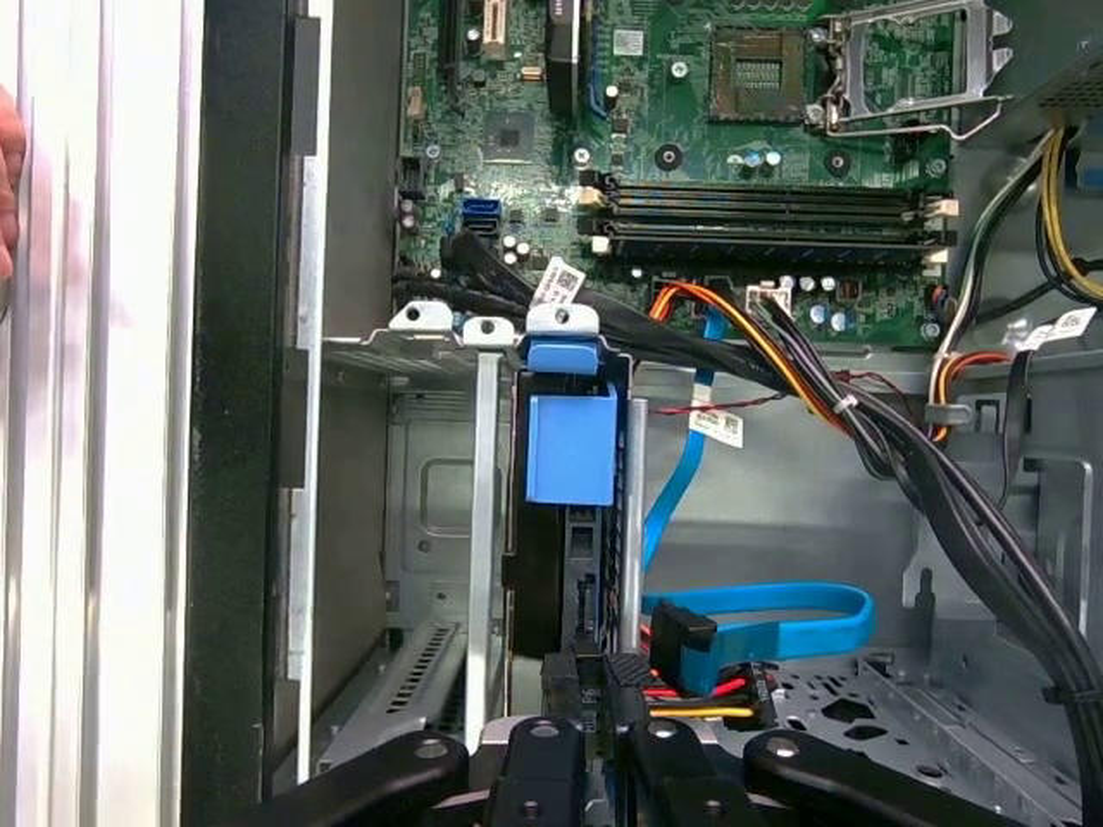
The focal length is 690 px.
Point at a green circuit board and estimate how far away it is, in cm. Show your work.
Location: (638, 38)
Edges: (402, 130), (951, 182)
Span in the image = √((951 − 402)² + (182 − 130)²) = 551 px
Actual span ≈ 24.6 cm
Depth = focal length × actual span / span in the image = 690 × 24.6 / 551 = 30.8 cm
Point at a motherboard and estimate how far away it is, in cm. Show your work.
Location: (641, 142)
Edges: (403, 147), (950, 179)
Span in the image = √((950 − 403)² + (179 − 147)²) = 548 px
Actual span ≈ 24.4 cm
Depth = focal length × actual span / span in the image = 690 × 24.4 / 548 = 30.7 cm
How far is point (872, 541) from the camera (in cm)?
32.0
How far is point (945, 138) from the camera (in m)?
0.299
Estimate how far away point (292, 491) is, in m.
0.157
